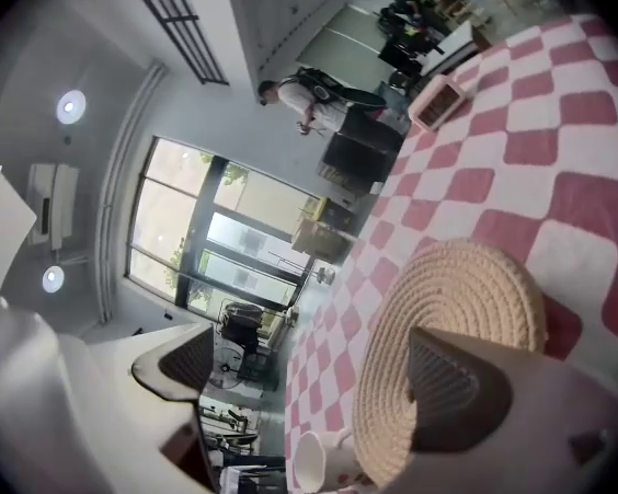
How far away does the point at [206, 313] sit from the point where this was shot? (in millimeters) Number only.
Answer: 3417
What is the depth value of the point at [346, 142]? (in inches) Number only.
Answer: 79.3
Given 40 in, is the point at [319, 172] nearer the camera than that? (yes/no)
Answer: no
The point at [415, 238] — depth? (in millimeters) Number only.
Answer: 275
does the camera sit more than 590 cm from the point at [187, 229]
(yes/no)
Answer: no
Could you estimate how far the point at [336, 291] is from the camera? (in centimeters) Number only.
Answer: 49.9
